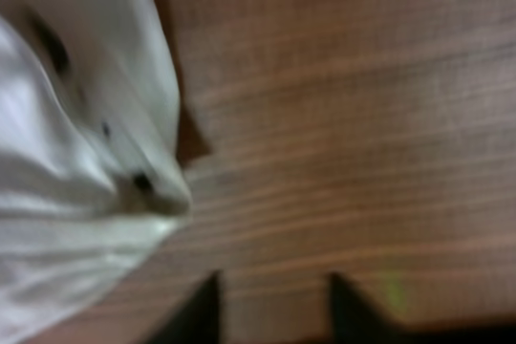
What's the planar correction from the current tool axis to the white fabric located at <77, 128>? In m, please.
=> Aligning the claw with the white fabric located at <77, 128> in gripper coordinates takes 0.077 m left and 0.037 m up.
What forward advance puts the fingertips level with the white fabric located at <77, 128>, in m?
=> The white fabric located at <77, 128>: 0.040 m.
